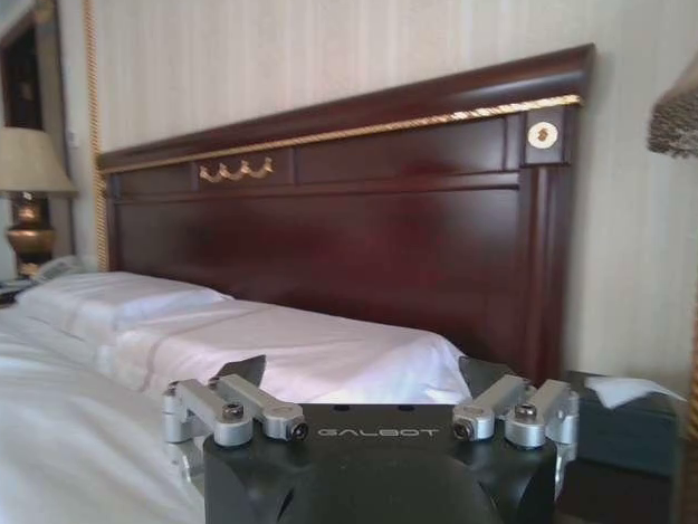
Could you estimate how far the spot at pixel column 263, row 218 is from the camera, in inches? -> 50.4 inches
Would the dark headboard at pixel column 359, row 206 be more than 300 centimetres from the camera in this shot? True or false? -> false
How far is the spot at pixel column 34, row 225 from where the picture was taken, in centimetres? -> 207.0 centimetres
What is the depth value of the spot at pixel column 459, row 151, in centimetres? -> 88.8 centimetres
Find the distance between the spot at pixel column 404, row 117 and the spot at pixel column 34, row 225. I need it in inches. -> 78.5 inches
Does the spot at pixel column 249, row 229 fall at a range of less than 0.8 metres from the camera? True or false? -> false
